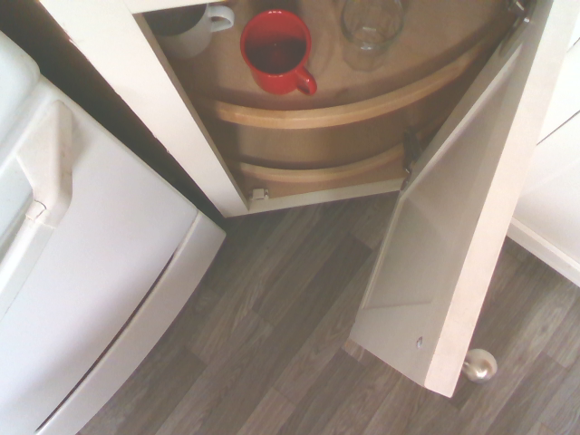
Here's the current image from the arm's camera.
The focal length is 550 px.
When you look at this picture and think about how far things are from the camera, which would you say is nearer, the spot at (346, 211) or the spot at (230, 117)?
spot at (230, 117)
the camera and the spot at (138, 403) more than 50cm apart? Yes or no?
Yes.
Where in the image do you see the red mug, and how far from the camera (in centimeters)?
(276, 46), 76.2cm
